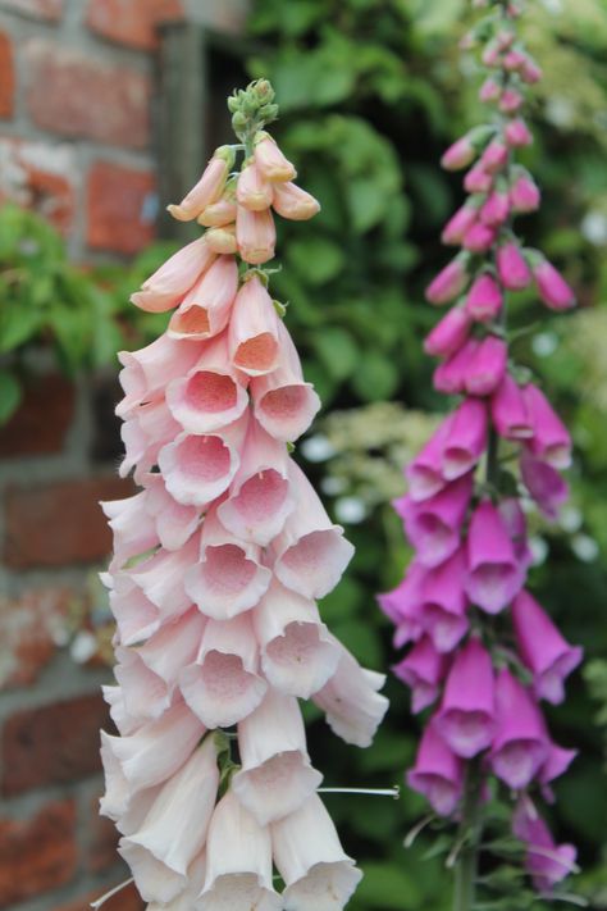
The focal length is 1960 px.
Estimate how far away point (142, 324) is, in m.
3.159
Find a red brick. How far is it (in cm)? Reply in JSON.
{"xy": [86, 96], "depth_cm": 314.4}
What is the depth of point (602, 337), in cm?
364.0
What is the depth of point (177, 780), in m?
1.799
